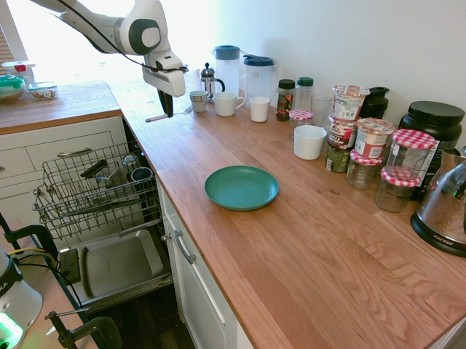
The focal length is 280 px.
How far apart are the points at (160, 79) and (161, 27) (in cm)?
14.7
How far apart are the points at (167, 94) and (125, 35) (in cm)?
22.5
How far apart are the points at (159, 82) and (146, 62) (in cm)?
7.0
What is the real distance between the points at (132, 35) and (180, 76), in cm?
17.1
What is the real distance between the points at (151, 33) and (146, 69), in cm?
19.8
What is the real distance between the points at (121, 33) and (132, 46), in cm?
3.8
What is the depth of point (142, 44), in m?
0.710
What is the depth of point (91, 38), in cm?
72.7
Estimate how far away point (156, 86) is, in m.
0.902
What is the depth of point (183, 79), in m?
0.830
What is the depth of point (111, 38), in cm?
71.3
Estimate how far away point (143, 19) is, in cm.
70.9
